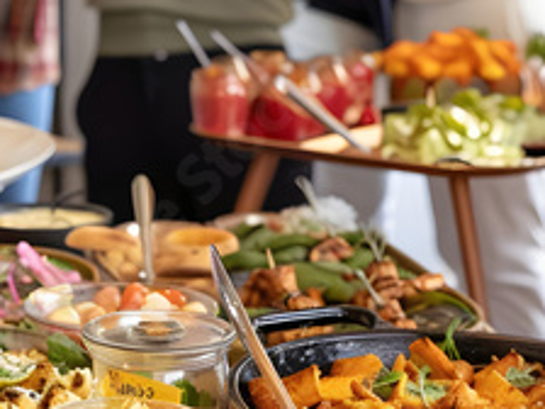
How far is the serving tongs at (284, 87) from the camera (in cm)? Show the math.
Edges: (211, 32), (371, 150)
Real size ≈ 35.9 cm
Size in the image = √((371 − 211)² + (150 − 32)²) = 199 px
Focal length ≈ 1320 px
Depth = focal length × real size ÷ size in the image = 1320 × 35.9 ÷ 199 = 238.1 cm
